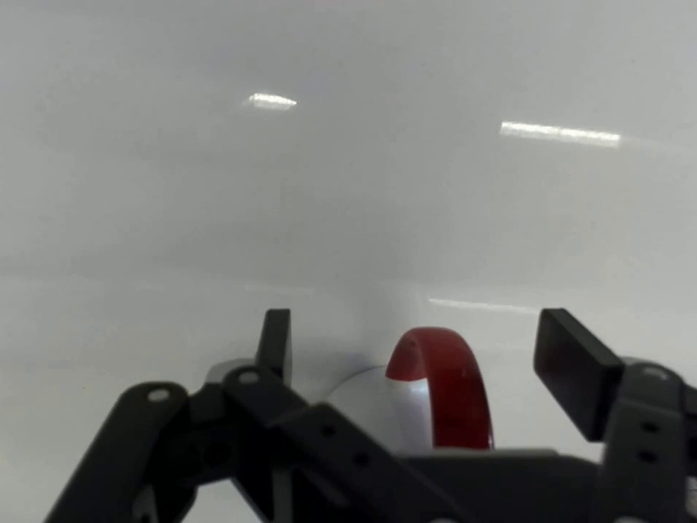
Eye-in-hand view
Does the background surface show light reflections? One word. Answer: Yes
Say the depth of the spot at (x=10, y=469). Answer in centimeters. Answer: Roughly 25.1 cm.
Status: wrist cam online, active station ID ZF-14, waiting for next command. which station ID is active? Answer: Station ZF-14
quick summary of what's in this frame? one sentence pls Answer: A black robot gripper is open over a shiny white surface, with a white mug-like object with a curved red handle partly hidden behind it.
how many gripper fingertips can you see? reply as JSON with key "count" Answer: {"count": 2}
